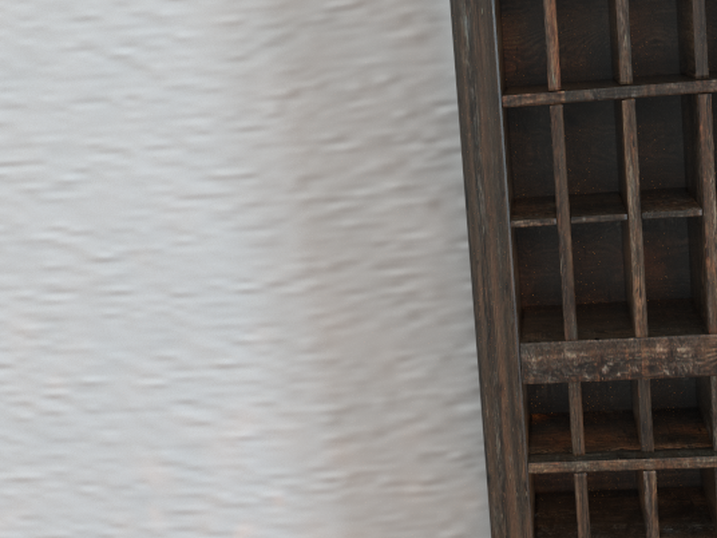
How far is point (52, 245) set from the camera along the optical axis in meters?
0.49

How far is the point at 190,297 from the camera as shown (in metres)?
0.48

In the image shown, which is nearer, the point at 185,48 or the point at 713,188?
the point at 713,188

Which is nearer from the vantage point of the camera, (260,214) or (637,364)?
(637,364)

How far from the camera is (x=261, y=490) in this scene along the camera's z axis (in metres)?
0.49

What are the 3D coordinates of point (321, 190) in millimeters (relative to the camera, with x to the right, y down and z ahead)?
(-14, -31, 469)

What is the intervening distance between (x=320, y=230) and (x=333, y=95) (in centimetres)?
5

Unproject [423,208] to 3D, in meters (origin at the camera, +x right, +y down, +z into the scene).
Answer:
(0.03, -0.02, 0.46)

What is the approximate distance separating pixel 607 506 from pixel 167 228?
203 millimetres

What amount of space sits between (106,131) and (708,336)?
0.81 ft

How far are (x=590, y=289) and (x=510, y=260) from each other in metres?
0.06

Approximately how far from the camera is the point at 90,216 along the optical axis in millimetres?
485

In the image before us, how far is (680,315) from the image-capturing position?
0.42 meters

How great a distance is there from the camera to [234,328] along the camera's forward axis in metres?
0.48

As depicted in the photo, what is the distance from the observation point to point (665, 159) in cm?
43

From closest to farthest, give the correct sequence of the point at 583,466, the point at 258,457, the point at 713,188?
the point at 713,188 → the point at 583,466 → the point at 258,457

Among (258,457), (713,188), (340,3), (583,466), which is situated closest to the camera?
(713,188)

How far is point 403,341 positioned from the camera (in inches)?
18.6

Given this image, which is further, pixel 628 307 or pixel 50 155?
pixel 50 155

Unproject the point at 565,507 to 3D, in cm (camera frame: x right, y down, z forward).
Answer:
(8, 9, 45)

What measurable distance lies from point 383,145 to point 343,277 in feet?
0.18

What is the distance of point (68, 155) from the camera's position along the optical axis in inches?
19.0

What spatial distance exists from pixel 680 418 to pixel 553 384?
5 centimetres
